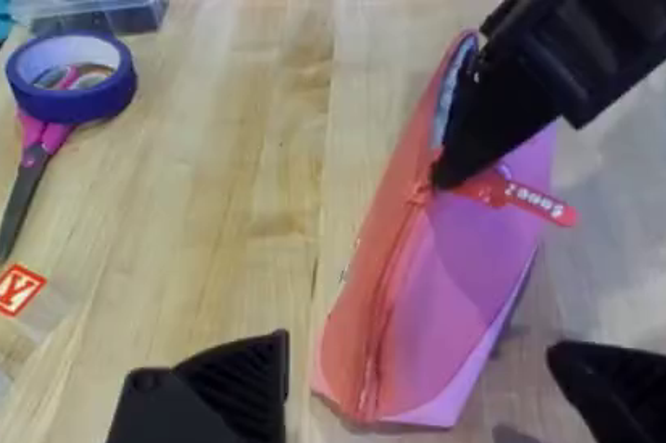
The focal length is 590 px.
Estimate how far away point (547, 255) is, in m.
0.344
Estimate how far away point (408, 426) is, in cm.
29.7
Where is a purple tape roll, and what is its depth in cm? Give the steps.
Position in the image: (92, 103)
Edge pixels: (10, 86), (134, 70)
Size in the image = √((134 − 10)² + (86 − 70)²) = 125 px
True size ≈ 9.4 cm
Distance from the camera = focal length × true size ÷ size in the image = 590 × 9.4 ÷ 125 = 44.4 cm
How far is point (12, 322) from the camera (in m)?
0.340
